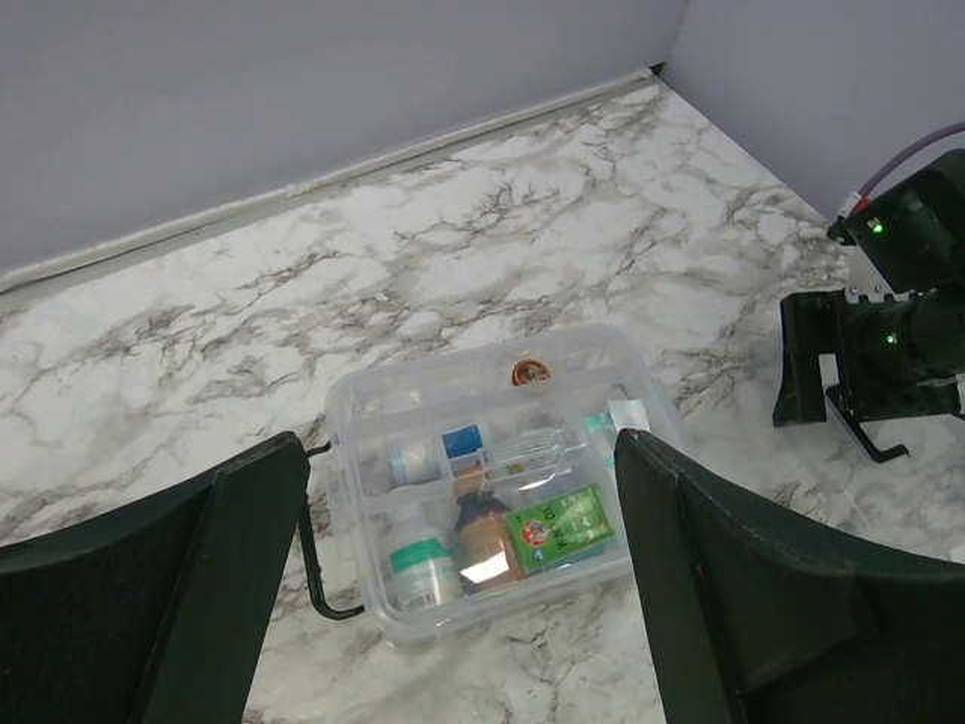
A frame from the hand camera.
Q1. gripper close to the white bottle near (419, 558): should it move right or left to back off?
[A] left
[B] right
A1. B

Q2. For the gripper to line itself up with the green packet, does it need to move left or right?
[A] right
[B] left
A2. A

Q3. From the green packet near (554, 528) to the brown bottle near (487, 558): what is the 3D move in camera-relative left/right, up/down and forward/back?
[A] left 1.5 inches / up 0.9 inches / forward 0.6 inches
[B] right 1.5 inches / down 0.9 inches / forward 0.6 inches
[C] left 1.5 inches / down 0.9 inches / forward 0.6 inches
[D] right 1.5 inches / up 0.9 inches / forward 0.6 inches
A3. C

